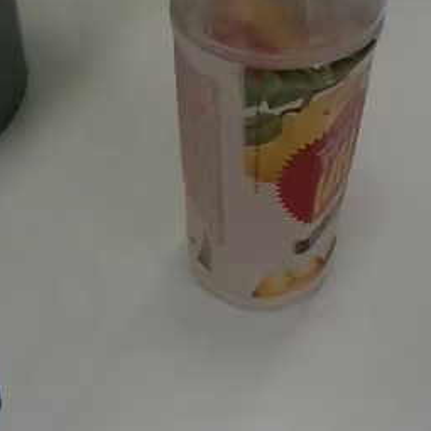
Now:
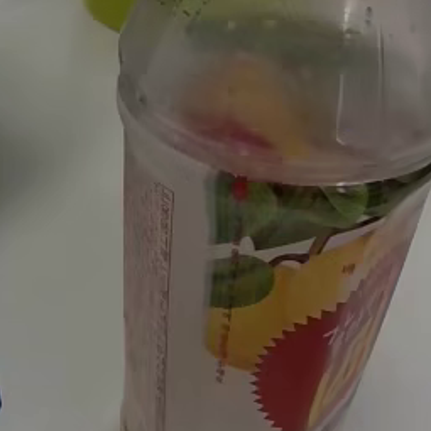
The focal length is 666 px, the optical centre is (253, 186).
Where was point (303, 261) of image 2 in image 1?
[299, 111]
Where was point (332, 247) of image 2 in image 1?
[315, 101]
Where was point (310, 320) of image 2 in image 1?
[307, 146]
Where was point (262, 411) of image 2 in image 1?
[284, 207]
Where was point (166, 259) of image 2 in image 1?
[215, 121]
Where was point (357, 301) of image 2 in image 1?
[335, 131]
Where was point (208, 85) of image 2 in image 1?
[232, 17]
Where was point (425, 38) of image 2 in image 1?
out of view
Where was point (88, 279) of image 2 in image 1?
[138, 145]
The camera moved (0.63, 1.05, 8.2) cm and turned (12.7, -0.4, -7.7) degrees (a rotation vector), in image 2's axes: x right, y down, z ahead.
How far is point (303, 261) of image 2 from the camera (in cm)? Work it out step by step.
Match in image 1: (299, 111)
Lens distortion: small
Without the rotation = (299, 111) rotated by (-12.7, 0.4, 7.7) degrees = (303, 266)
Shift in y = 266 - 261 = 5 px, too small to triangulate
Depth by eye: about 12.1 cm
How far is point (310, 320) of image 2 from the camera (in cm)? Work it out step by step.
Match in image 1: (307, 146)
Lens distortion: small
Without the rotation = (307, 146) rotated by (-12.7, 0.4, 7.7) degrees = (307, 302)
Shift in y = 302 - 320 = -18 px
Pixels from centre = 302 - 186 = 116 px
Depth = (focal length * move down - pixels from centre * move ahead) / shift = (666 * 1.05 - 116 * 8.2) / (-18) = (699.3 - 951.2) / (-18) = -251.9 / (-18) = 14.0 cm
